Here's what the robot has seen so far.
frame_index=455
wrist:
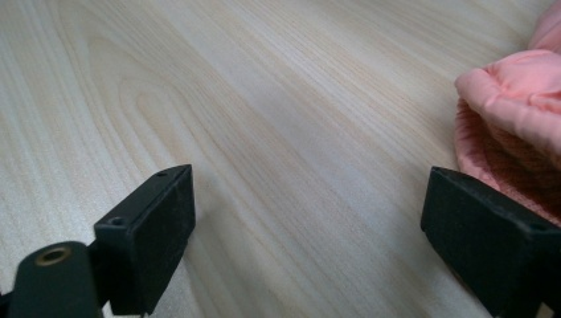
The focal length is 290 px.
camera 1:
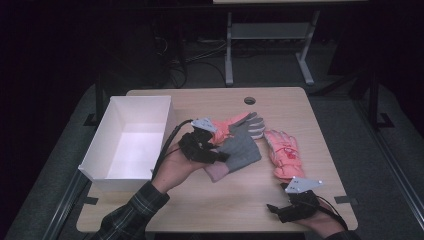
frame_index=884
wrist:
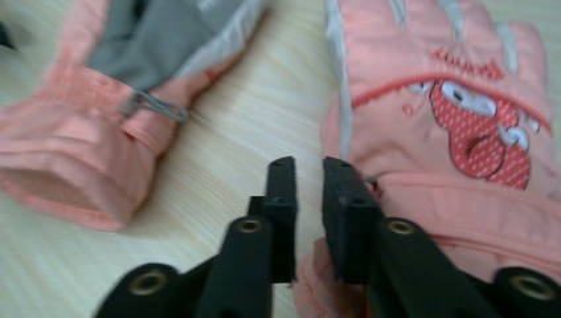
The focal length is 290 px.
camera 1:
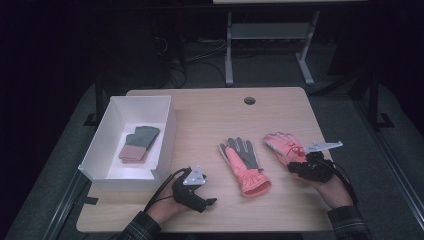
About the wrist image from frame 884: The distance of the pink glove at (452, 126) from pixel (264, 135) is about 9.4 cm.
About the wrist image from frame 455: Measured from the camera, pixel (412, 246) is 9.8 cm away.
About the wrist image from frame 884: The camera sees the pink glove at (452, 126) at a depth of 10.5 cm.
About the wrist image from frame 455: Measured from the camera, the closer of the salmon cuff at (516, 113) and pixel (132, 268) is pixel (132, 268).
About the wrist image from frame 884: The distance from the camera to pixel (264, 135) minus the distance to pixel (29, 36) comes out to -7.0 cm.
